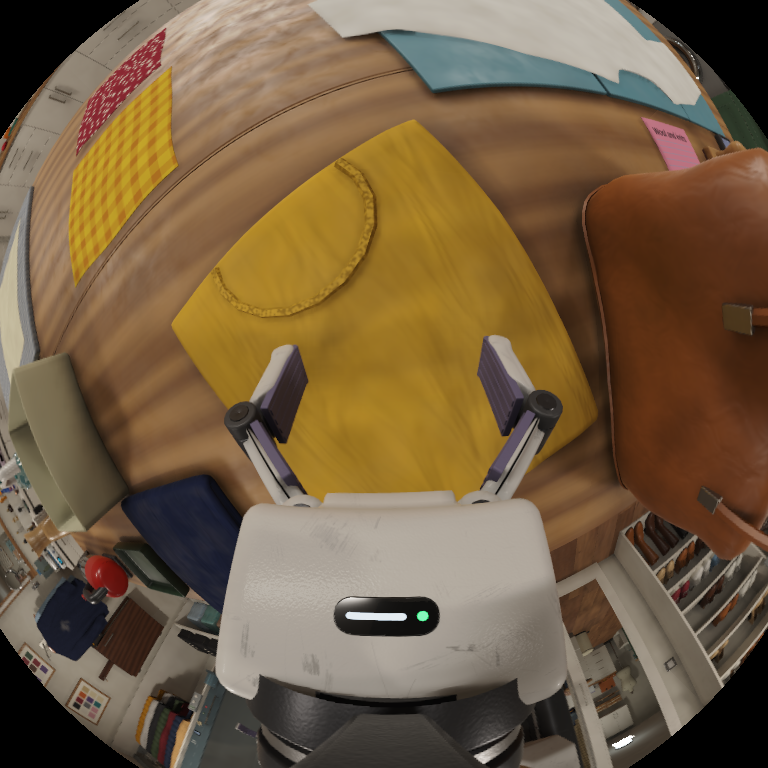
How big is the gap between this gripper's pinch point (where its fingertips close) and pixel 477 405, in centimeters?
6.6

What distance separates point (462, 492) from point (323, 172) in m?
0.23

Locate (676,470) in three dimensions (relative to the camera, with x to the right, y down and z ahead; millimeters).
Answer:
(206, 61, 106)

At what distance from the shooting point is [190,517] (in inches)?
8.30

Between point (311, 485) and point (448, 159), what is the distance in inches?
9.36

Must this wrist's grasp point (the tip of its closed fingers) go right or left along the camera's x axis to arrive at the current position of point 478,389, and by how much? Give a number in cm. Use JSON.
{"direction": "right", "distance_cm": 5.4}

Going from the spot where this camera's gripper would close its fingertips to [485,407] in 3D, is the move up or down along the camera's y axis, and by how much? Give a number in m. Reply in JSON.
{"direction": "down", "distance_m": 0.026}

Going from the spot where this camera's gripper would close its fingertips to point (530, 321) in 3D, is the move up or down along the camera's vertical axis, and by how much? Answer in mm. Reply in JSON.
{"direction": "up", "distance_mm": 27}

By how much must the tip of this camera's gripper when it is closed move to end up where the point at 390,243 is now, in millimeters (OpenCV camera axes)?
(0, -67, 4)

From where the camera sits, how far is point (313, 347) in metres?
0.16

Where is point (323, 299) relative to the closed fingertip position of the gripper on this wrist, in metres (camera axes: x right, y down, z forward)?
(-0.038, -0.036, 0.013)

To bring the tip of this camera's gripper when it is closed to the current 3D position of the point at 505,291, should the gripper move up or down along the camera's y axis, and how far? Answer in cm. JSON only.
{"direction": "up", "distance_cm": 4.3}

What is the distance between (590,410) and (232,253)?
0.27 meters

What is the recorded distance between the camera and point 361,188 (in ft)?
0.42

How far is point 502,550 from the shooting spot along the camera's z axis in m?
0.04

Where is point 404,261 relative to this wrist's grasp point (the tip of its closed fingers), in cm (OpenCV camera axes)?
(0.8, -5.7, 0.7)

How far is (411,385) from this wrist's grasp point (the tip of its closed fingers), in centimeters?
3.2

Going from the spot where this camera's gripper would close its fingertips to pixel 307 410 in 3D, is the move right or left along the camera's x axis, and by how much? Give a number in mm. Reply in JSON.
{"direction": "left", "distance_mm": 52}

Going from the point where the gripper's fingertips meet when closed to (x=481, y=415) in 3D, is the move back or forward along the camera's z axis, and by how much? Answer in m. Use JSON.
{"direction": "forward", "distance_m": 0.030}

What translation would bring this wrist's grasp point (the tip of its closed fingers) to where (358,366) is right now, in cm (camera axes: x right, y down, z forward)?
(-1.8, 0.1, 2.4)
